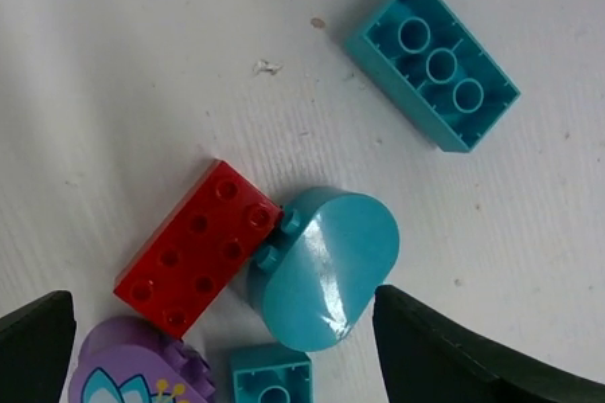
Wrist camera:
Q1. Were the photo printed and hung upside down on a wall, which of the purple lego at (141, 391) or the small teal brick at (414, 49) would be seen nearer the floor?
(A) the purple lego
(B) the small teal brick
A1. (B)

Q2. Which way would a fan aimed from the small teal brick at (414, 49) at the purple lego at (141, 391) push the air, left or right as seen by the camera?
(A) left
(B) right
A2. (A)

Q3. From the viewpoint of someone standing in front of the camera but facing toward the lens, on which side, right or left, does the small teal brick at (414, 49) sit relative to the purple lego at (141, 391)?
(A) left
(B) right
A3. (A)

